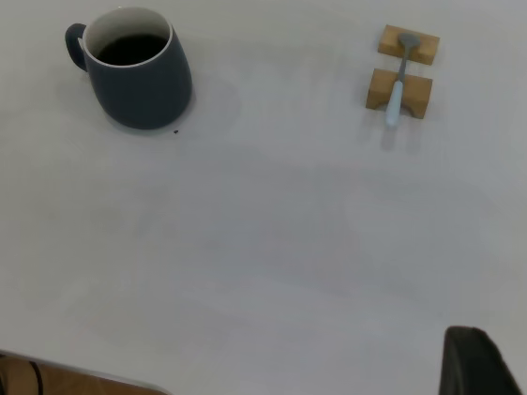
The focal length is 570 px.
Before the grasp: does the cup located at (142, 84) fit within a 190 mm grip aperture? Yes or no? Yes.
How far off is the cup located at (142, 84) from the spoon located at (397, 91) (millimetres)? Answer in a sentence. A string stretched from the spoon located at (397, 91) to the cup located at (142, 84) would measure 237 mm.
